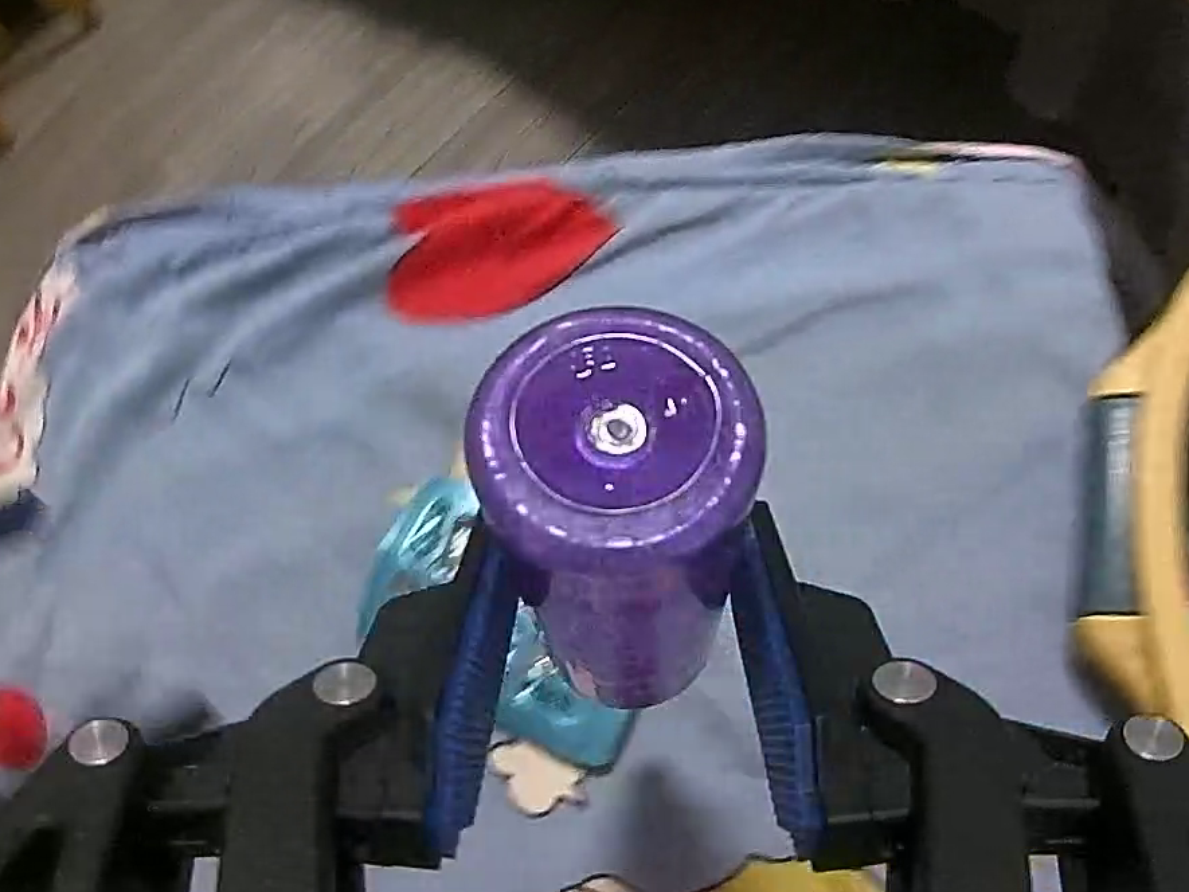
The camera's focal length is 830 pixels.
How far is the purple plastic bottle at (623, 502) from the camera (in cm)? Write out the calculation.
Physical span ≈ 3.2 cm
Edges: (512, 557), (763, 434)
Apparent span = √((763 - 512)² + (557 - 434)²) = 280 px
Distance from the camera = focal length × physical span / apparent span = 830 × 3.2 / 280 = 9.5 cm
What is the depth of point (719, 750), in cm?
21.0
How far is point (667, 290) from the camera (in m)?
0.292
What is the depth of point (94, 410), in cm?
32.4
